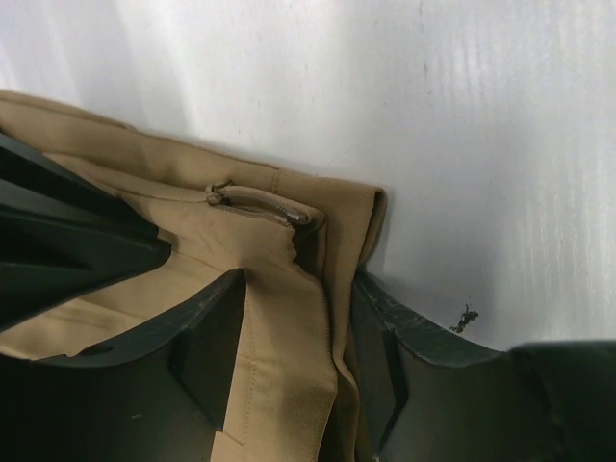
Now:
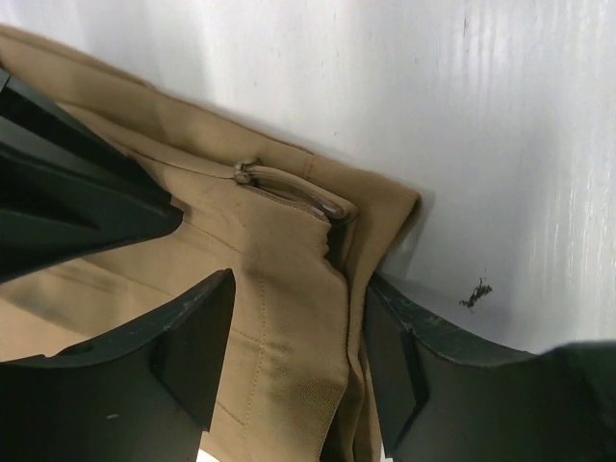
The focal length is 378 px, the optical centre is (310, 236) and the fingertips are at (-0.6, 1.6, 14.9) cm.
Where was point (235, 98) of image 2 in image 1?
[213, 133]
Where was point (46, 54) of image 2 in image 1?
[42, 112]
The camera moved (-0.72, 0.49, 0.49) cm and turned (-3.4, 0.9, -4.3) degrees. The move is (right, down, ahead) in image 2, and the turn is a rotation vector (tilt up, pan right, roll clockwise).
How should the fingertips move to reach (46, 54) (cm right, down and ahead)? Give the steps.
Same point in image 1: (42, 112)
Lens distortion: small, but the point shifts too little to triangulate reliably
Depth by eye ≈ 19.7 cm
Right of the camera ≈ -14.0 cm
Down from the camera ≈ -9.6 cm
Offset = (right, down, depth) - fingertips = (-14.0, -9.6, 19.7) - (-0.6, 1.6, 14.9) = (-13.4, -11.2, 4.8) cm
Is that point where the fingertips would close? no
